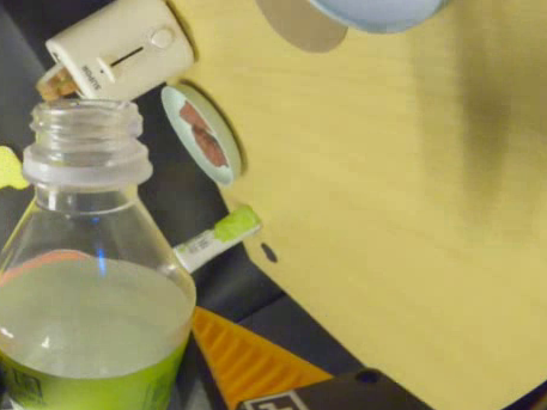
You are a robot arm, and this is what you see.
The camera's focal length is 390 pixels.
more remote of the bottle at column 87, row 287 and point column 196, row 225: point column 196, row 225
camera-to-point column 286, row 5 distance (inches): 12.1
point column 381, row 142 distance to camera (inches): 13.3
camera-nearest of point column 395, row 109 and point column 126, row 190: point column 126, row 190
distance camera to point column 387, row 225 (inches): 16.6
